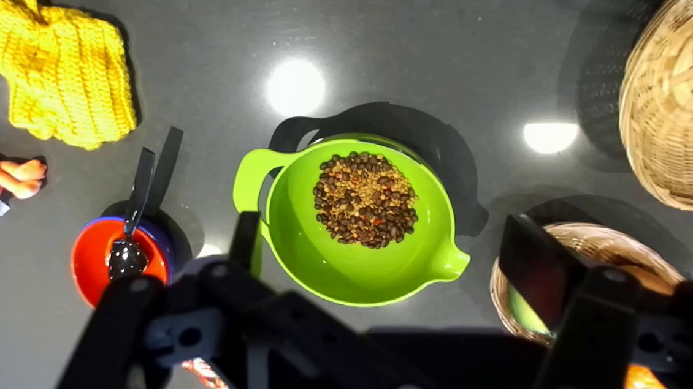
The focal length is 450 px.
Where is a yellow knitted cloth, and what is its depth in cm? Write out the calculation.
Position in the image: (53, 49)
Opposite edges: (8, 82), (122, 41)
Size in pixels = sqrt((122 - 8)^2 + (82 - 41)^2) = 121 px
True size ≈ 13.7 cm
Distance = focal length * true size / size in pixels = 450 * 13.7 / 121 = 51.0 cm
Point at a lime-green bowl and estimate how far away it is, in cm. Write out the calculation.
Position in the image: (362, 277)
Opposite edges: (339, 139), (362, 306)
Size in pixels = sqrt((362 - 339)^2 + (306 - 139)^2) = 169 px
True size ≈ 18.2 cm
Distance = focal length * true size / size in pixels = 450 * 18.2 / 169 = 48.5 cm
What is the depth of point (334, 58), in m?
0.48
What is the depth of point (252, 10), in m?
0.48
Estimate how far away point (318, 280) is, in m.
0.50
